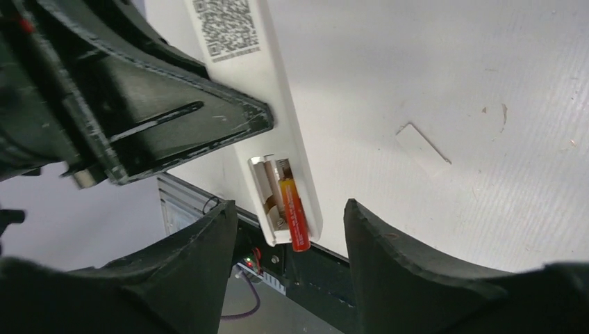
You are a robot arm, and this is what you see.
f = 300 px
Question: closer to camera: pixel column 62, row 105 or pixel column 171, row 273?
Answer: Pixel column 171, row 273.

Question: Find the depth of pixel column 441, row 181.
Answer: I'd say 12.8 inches.

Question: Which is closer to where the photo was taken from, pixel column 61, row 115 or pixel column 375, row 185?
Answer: pixel column 61, row 115

